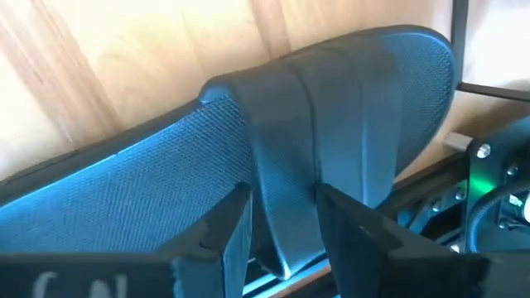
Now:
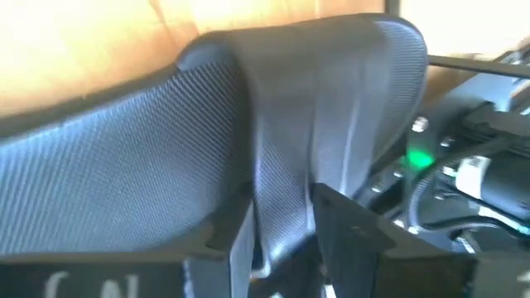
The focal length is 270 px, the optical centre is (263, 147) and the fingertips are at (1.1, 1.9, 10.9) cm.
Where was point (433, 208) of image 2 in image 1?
[496, 237]
